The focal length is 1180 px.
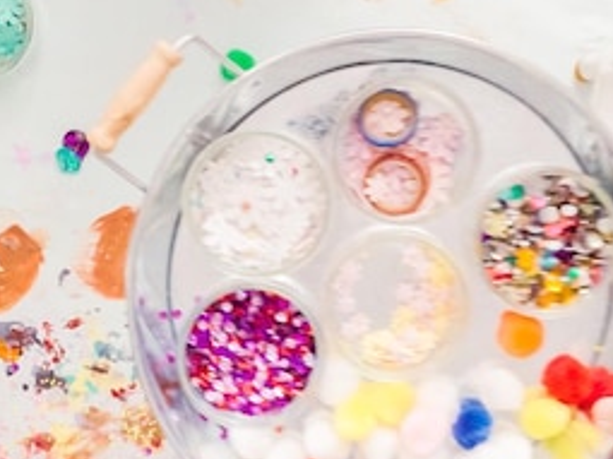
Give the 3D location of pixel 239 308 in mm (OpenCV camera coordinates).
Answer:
(-44, 52, 780)

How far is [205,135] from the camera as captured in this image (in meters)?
0.76

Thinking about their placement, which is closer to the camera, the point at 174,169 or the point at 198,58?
the point at 174,169

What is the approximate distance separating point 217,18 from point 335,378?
31 centimetres

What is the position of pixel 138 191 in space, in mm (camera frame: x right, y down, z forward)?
(-129, -30, 907)

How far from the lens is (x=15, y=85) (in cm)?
91

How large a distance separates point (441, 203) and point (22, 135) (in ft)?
1.11

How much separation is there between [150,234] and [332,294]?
0.13 m

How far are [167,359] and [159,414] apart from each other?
6cm

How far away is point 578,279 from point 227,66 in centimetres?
31

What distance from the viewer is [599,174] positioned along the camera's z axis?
752 mm

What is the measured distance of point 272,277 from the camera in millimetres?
780

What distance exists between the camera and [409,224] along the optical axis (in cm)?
79

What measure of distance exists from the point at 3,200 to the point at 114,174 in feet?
0.29

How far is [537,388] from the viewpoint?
0.75m

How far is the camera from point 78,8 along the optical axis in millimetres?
913

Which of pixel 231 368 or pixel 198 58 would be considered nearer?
pixel 231 368

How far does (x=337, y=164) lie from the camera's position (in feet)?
2.60

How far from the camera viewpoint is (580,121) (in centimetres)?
73

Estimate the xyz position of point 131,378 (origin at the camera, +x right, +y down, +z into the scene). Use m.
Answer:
(-0.13, 0.11, 0.91)

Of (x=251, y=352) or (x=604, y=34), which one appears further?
(x=604, y=34)
